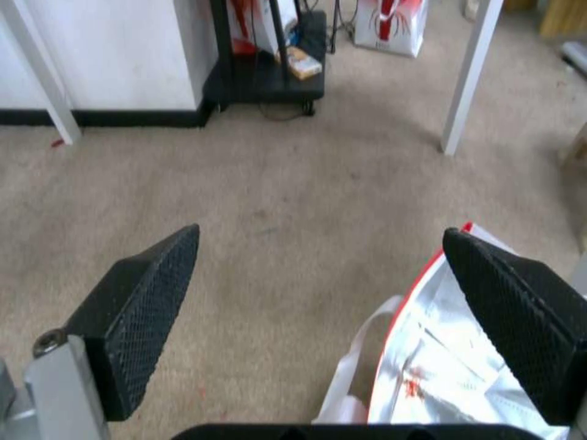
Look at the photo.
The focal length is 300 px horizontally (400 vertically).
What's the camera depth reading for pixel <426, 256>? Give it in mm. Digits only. 666
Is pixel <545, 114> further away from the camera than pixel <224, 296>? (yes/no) Yes
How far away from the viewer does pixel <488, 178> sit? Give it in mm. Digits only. 813
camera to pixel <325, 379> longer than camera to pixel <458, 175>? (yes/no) No
